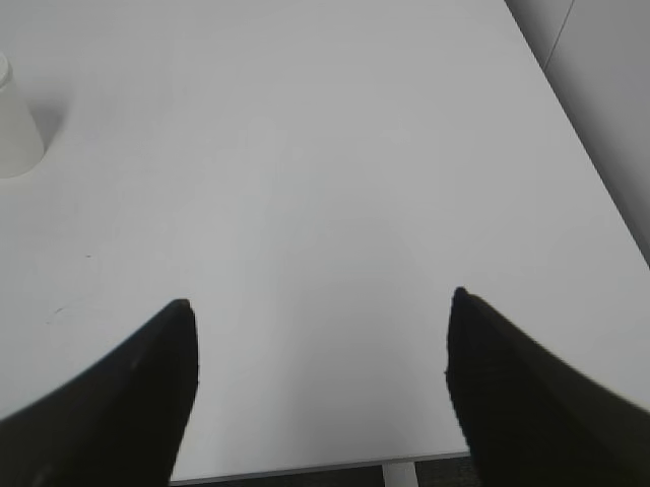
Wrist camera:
The range from the camera to the surface at (398, 247) is 39 centimeters.
Judging by eye, the surface at (585, 327) is 35 centimeters from the camera.
Ranking the surface at (197, 79) and the surface at (209, 329) by depth, the farther comes out as the surface at (197, 79).
The surface at (50, 440) sits 7 centimeters from the camera.
Of the two, the surface at (80, 450) and the surface at (9, 312), the one nearest the camera is the surface at (80, 450).
